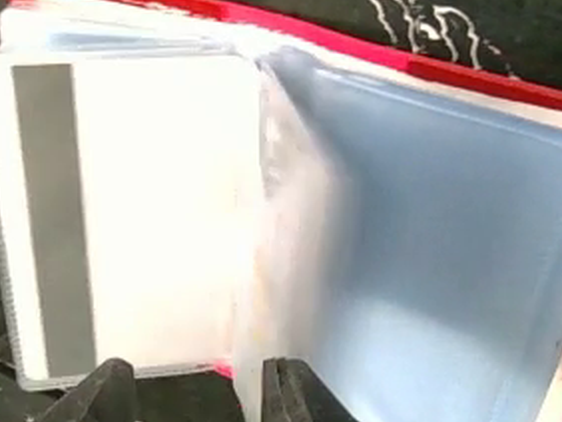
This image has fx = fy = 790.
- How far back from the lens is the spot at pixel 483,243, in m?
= 0.153
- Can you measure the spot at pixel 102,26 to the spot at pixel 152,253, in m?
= 0.053
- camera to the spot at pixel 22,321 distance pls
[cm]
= 19.0
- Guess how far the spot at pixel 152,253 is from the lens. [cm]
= 18.8
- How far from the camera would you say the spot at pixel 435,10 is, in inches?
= 5.9
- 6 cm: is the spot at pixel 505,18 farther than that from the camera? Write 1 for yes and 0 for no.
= 1
